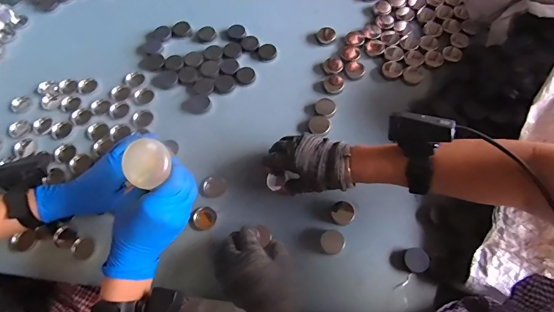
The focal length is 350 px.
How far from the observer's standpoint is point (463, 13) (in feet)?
2.251

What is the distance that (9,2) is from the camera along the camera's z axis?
0.720 meters

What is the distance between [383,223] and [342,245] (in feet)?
0.228

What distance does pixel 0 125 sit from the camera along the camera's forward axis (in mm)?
605

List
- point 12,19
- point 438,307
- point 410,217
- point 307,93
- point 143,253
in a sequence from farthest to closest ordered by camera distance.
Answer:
1. point 12,19
2. point 307,93
3. point 410,217
4. point 438,307
5. point 143,253

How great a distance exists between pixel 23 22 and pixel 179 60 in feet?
1.152

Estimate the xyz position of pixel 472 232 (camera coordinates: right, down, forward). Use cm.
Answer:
(27.3, 10.7, 49.1)

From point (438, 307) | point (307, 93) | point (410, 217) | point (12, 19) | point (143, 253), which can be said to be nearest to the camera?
point (143, 253)

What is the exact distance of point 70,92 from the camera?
2.057 feet

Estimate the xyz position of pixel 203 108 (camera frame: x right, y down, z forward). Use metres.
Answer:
(-0.127, -0.082, 0.605)

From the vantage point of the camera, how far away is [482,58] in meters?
0.612

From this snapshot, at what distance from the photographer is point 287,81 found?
620mm

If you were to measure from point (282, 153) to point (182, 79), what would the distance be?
261 mm

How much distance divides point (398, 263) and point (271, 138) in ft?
0.886

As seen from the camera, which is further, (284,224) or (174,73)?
(174,73)

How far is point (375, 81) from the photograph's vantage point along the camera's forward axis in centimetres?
61.7

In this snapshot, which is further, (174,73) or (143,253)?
(174,73)

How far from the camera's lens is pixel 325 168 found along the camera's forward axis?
464 mm

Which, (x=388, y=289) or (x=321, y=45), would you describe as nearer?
(x=388, y=289)

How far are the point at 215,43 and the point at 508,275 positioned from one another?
57.7 cm

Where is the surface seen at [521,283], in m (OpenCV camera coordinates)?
(0.217, 0.113, 0.312)

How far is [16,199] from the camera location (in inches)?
18.95

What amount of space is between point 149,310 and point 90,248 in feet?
0.595
